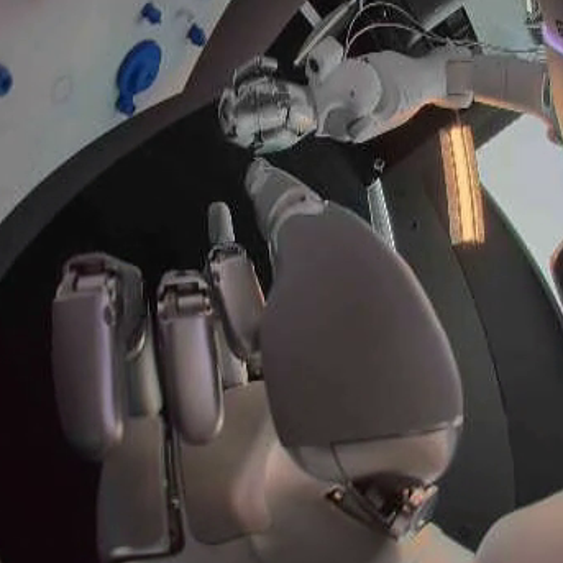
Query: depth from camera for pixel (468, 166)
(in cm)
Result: 58.5
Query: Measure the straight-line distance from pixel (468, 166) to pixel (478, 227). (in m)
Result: 0.181
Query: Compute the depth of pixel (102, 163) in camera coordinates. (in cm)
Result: 26.7
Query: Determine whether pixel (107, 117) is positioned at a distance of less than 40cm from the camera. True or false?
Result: True
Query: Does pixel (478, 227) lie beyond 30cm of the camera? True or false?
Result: True
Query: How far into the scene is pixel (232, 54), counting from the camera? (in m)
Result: 0.400
